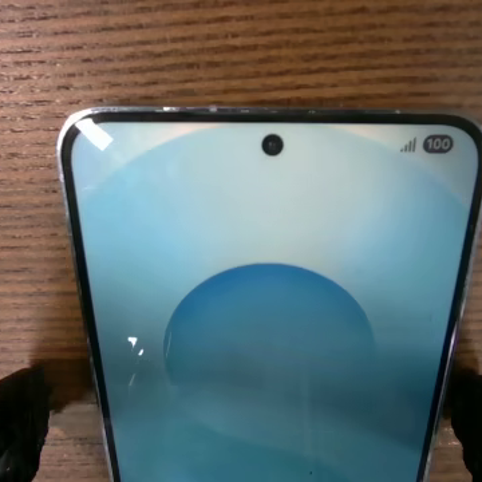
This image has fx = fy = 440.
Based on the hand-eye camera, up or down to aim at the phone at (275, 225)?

up

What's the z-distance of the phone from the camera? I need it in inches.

3.1 inches

